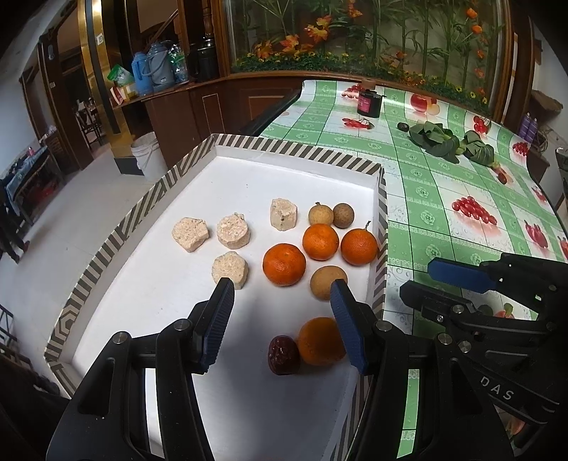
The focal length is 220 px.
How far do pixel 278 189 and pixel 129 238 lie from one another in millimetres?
171

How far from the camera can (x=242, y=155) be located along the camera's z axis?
280 millimetres

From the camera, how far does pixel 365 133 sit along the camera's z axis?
367mm

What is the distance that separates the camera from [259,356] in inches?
5.26

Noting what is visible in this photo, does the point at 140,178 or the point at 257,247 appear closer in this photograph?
the point at 257,247

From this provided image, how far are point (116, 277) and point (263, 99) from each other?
4.383 ft

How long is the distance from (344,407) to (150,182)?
2007mm

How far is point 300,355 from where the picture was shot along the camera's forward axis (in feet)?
0.410

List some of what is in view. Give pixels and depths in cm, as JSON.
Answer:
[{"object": "lone orange", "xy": [319, 341], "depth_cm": 11.8}, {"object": "dark red date", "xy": [282, 354], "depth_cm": 12.1}, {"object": "black jar", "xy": [369, 103], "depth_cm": 41.1}]

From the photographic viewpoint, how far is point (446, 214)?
8.76 inches

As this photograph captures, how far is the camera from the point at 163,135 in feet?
4.329

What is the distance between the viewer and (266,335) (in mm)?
144

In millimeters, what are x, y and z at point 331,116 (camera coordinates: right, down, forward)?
(110, -253, 426)

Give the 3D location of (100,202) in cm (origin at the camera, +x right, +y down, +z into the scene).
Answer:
(-170.9, -27.7, 153.6)

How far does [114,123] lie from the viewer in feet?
4.471

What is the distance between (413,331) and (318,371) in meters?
0.083

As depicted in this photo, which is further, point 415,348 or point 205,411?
point 205,411

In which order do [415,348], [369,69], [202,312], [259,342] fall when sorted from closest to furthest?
[415,348], [202,312], [259,342], [369,69]
